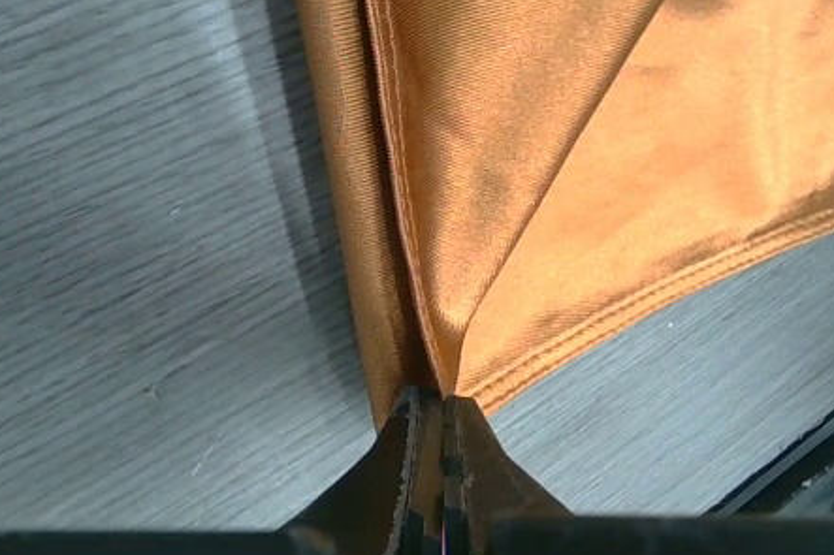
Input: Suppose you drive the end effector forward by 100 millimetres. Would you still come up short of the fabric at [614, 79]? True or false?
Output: false
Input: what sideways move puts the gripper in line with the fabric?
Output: right 38 millimetres
